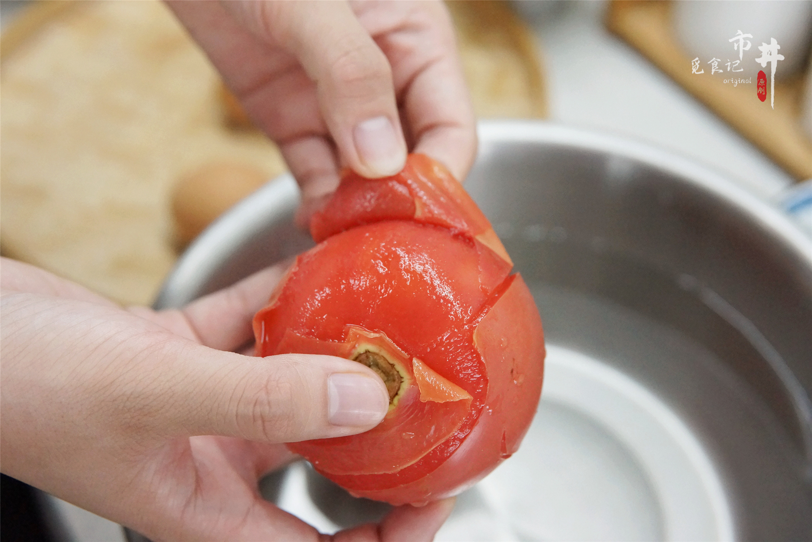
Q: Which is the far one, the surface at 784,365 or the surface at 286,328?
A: The surface at 784,365.
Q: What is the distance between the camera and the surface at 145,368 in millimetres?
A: 252 mm.
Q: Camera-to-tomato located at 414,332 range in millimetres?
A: 264 mm.
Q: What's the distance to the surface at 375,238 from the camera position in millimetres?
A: 279 mm.
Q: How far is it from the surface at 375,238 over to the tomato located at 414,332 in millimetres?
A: 32 mm.
